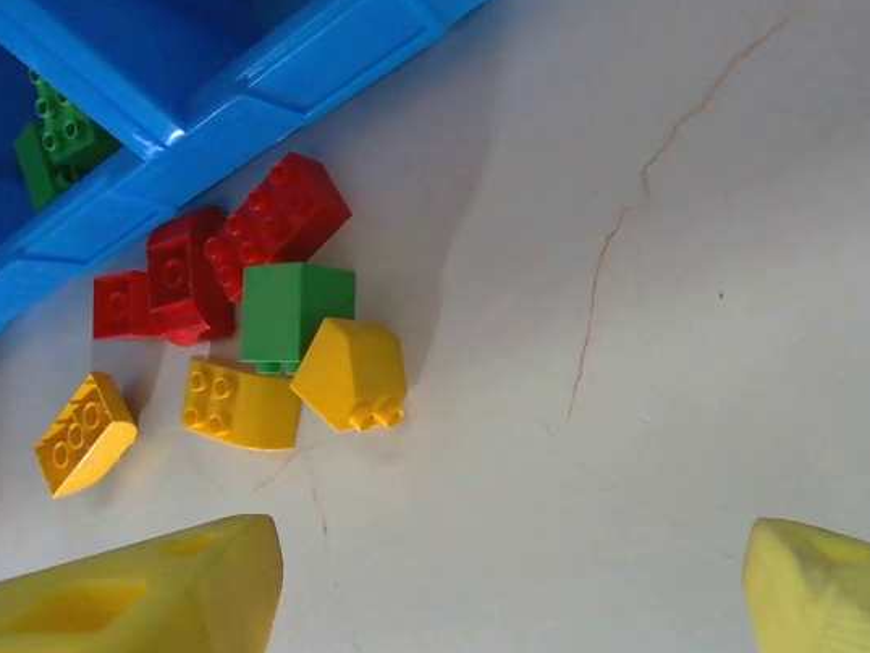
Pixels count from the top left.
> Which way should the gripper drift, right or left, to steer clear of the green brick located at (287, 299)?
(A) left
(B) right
B
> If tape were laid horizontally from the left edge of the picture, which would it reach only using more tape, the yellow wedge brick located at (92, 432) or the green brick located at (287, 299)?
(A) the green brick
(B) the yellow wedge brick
A
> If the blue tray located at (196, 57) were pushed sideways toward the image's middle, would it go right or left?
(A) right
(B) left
A
